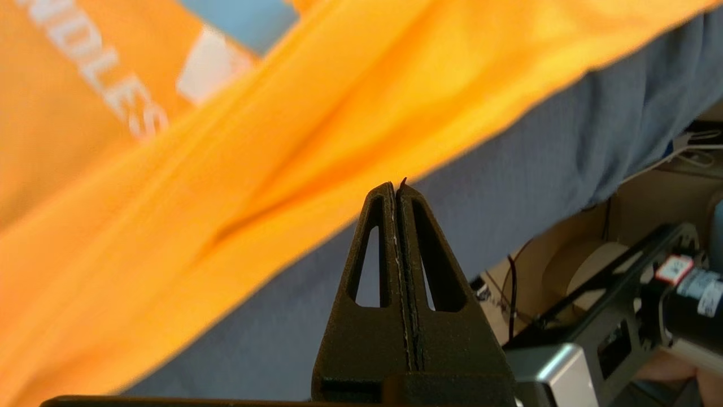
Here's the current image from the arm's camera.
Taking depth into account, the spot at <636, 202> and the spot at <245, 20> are 1284 millimetres apart.
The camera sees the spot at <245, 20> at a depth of 124 millimetres.
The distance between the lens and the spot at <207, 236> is 130 millimetres.
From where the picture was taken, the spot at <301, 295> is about 153 millimetres away.
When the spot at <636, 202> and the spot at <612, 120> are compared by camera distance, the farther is the spot at <636, 202>.
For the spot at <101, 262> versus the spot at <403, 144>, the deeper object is the spot at <403, 144>.
